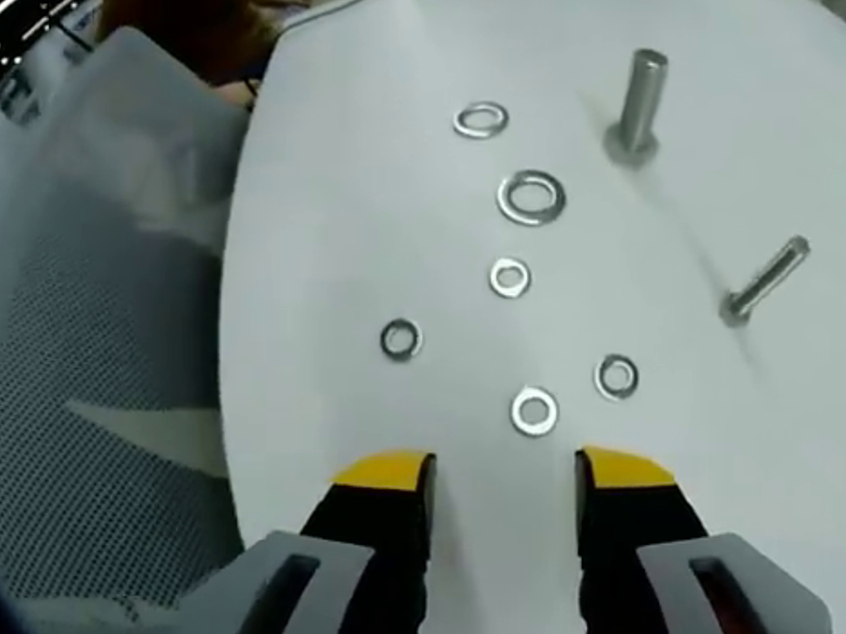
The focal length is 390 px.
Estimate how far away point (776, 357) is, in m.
0.142
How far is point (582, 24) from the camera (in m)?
0.294
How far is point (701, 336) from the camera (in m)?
0.152
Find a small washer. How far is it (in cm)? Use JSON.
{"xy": [531, 395], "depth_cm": 14.8}
